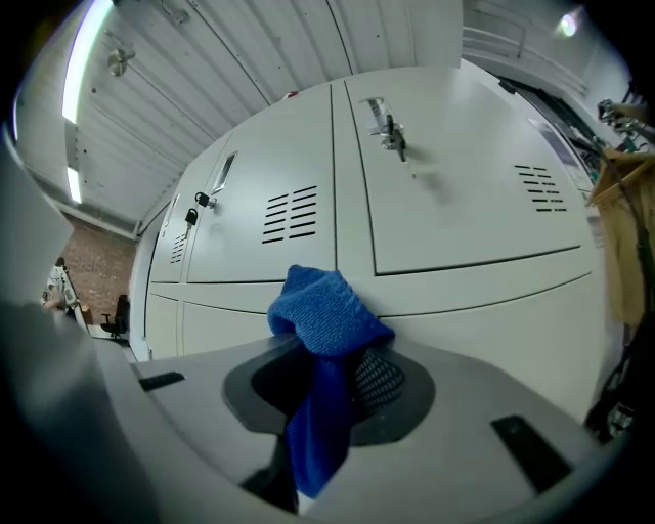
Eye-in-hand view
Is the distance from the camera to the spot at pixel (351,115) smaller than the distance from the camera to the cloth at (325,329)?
No.
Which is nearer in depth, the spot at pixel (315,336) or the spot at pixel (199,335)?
Going with the spot at pixel (315,336).
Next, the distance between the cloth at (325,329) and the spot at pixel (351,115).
My estimate is 27.1 centimeters.
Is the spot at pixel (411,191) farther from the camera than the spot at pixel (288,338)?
Yes.
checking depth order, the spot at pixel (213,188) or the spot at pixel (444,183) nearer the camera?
The spot at pixel (444,183) is nearer the lens.
